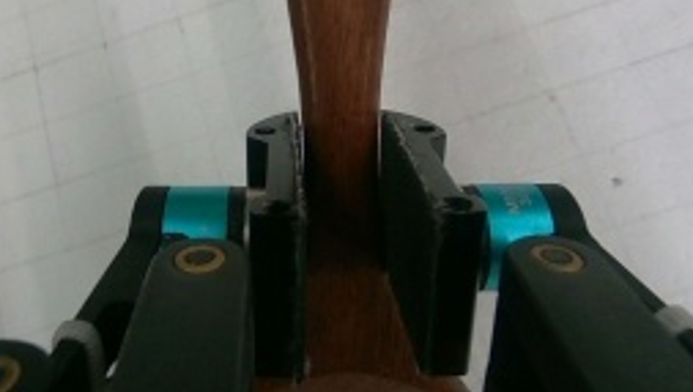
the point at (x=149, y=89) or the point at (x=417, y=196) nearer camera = The point at (x=417, y=196).
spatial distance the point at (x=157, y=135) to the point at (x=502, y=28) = 4.1 inches.
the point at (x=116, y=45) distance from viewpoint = 6.9 inches.
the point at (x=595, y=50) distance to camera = 6.7 inches.
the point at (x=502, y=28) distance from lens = 6.8 inches.
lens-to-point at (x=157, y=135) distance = 6.7 inches.
